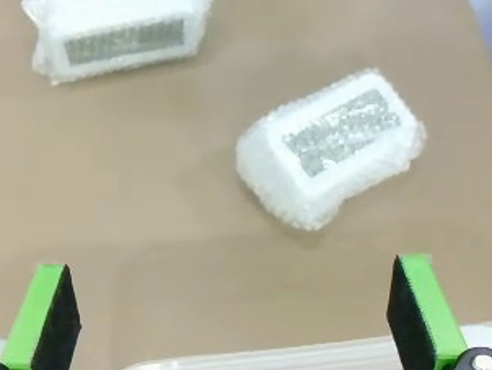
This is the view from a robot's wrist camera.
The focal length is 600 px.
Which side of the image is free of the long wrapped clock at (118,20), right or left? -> right
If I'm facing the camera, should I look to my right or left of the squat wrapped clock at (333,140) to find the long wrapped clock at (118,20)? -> right
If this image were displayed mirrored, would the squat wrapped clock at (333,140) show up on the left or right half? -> left
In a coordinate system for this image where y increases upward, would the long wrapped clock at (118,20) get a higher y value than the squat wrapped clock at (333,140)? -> yes
